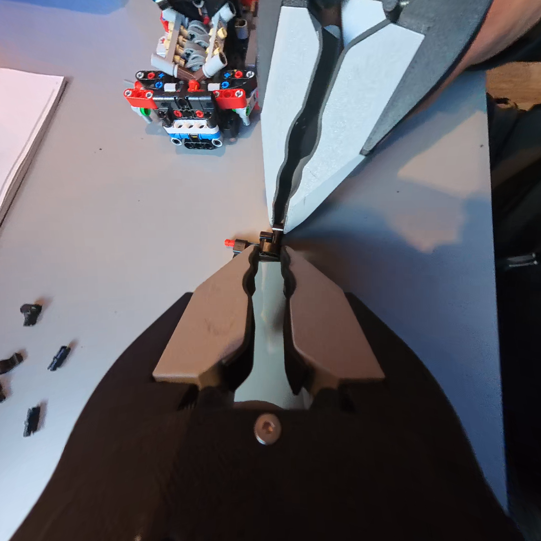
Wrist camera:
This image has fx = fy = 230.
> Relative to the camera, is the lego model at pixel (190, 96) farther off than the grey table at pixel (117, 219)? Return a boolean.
false
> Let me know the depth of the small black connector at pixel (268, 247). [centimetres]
The small black connector at pixel (268, 247) sits about 15.0 cm away.
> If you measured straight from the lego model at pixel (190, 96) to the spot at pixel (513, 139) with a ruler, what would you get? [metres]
About 0.341 m, straight-line.
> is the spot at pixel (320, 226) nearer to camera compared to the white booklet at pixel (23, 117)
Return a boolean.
true
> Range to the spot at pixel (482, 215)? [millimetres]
147 mm.
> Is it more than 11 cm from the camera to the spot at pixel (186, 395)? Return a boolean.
false
